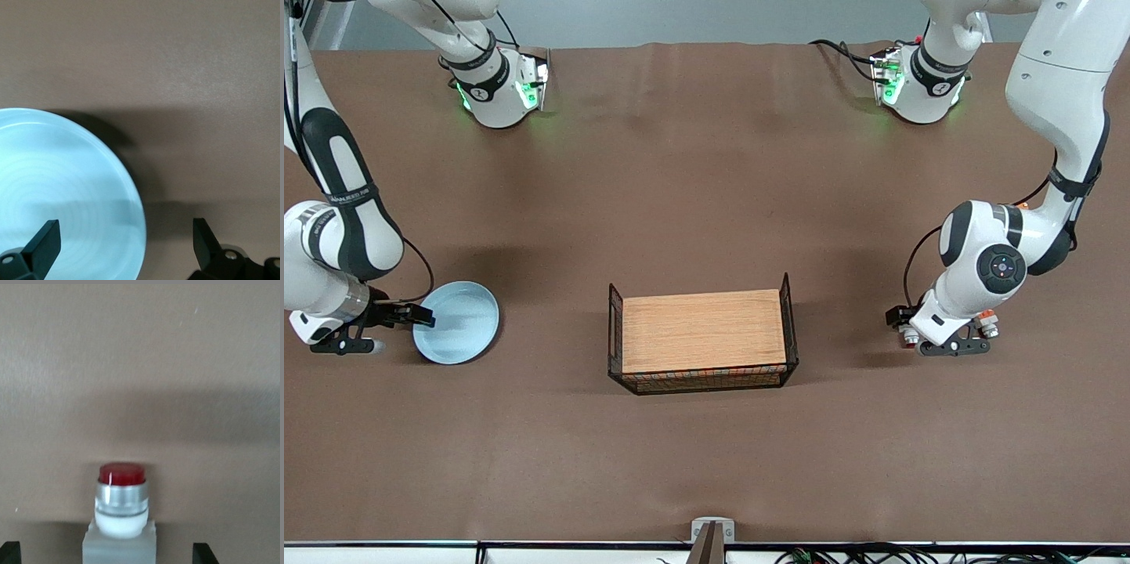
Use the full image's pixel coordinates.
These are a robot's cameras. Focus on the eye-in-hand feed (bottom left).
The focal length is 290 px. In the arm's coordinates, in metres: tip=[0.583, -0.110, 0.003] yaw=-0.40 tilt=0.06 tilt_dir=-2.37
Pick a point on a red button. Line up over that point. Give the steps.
Red button: pixel (120, 548)
Where the gripper would land: (106, 559)
Offset right in the image ≈ 0.009 m
Offset up in the image ≈ 0.015 m
Image right, in the arm's axes = (cos(yaw), sin(yaw)) = (cos(-0.40), sin(-0.40)) = (0.921, -0.389)
Image up, in the arm's axes = (-sin(yaw), cos(yaw)) = (0.389, 0.921)
Move = offset right × image right + offset up × image up = 0.009 × (0.921, -0.389) + 0.015 × (0.389, 0.921) = (0.014, 0.010) m
Target = tip + move = (0.583, -0.110) + (0.014, 0.010) = (0.597, -0.100) m
Length of the move = √(0.014² + 0.010²) = 0.017 m
Lined up before the move (within 0.02 m)? 0.017 < 0.02, so yes
